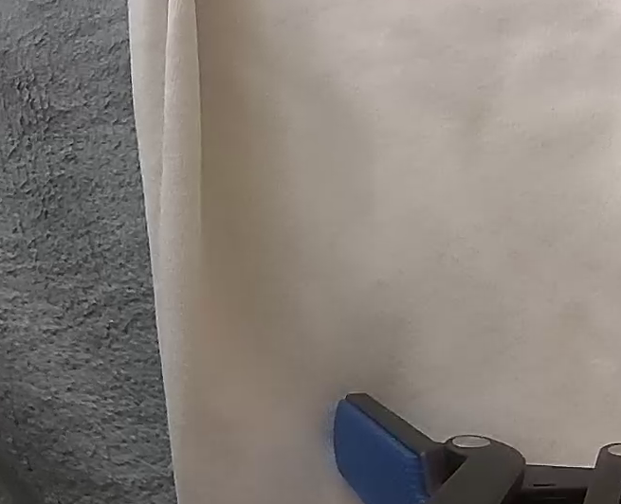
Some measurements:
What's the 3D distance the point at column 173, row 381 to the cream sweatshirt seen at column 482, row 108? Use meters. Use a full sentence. A string stretched from the point at column 173, row 381 to the cream sweatshirt seen at column 482, row 108 would measure 0.103 m.
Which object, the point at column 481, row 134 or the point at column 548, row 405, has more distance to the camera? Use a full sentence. Of the point at column 481, row 134 and the point at column 548, row 405, the one farther from the camera is the point at column 481, row 134.
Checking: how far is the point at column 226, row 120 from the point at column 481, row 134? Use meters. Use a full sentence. The distance of the point at column 226, row 120 from the point at column 481, row 134 is about 0.067 m.
